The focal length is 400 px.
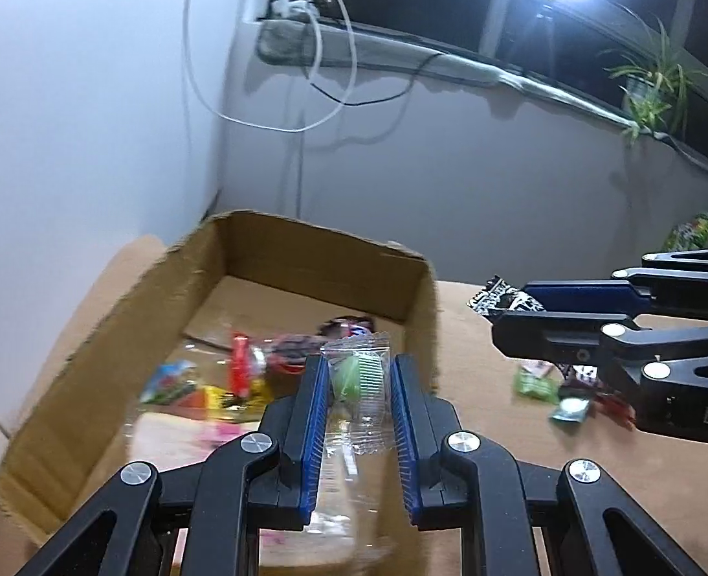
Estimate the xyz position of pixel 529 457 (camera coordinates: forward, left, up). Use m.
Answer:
(0.234, -0.117, -0.116)

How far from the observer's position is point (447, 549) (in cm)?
17.8

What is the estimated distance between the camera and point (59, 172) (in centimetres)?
21.0

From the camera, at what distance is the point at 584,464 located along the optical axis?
0.067 meters

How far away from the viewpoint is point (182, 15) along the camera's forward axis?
332 mm

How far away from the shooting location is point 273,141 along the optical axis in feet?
2.216

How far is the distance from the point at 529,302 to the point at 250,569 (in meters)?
0.146

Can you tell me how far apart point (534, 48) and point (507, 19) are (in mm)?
730

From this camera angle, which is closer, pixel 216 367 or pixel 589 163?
pixel 216 367

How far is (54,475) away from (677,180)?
116.9 cm

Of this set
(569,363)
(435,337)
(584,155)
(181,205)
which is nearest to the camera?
(569,363)

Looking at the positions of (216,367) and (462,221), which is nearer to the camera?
(216,367)

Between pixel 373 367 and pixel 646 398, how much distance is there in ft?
0.269

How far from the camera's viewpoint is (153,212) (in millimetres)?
412

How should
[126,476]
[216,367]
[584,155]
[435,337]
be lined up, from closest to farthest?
1. [126,476]
2. [435,337]
3. [216,367]
4. [584,155]

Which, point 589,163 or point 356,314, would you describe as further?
point 589,163

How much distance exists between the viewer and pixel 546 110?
0.643 metres

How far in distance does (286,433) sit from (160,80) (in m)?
0.399

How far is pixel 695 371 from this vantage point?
7.5 centimetres

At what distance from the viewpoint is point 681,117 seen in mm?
592

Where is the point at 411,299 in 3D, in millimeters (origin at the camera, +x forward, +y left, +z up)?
(301, -44, -9)

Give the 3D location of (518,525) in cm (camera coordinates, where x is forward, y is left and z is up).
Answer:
(5.6, -2.8, -4.1)

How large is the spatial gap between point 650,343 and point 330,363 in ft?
0.329
